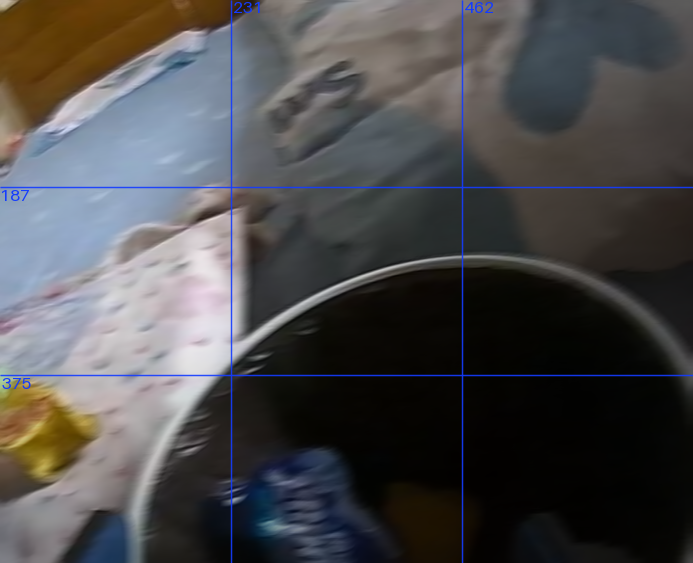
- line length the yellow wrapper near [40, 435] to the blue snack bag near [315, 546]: 15.5 centimeters
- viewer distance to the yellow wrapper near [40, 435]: 26.7 centimeters
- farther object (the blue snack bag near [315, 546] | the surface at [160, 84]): the surface at [160, 84]
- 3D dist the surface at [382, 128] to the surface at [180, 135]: 77.8 centimeters
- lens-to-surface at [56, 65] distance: 209.0 centimeters
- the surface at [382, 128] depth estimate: 37.3 centimeters
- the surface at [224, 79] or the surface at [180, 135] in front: the surface at [180, 135]
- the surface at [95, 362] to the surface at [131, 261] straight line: 12.3 centimeters
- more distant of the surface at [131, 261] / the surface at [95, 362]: the surface at [131, 261]
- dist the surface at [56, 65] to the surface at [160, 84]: 80.0 centimeters
